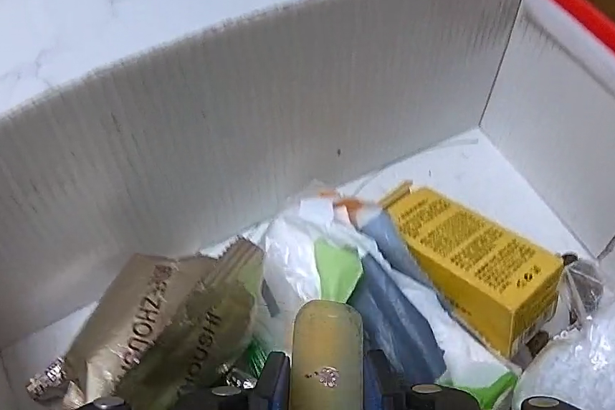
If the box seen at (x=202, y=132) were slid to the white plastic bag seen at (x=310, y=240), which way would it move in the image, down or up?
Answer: down
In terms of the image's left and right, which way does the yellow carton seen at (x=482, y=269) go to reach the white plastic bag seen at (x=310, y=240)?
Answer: left
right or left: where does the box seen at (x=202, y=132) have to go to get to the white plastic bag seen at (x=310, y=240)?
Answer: right
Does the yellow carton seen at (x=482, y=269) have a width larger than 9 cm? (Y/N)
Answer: N
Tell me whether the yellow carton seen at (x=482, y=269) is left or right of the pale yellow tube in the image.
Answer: right
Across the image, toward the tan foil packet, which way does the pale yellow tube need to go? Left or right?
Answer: left
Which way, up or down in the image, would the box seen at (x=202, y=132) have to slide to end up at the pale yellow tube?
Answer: down
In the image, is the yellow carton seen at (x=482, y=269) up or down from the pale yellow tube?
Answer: up
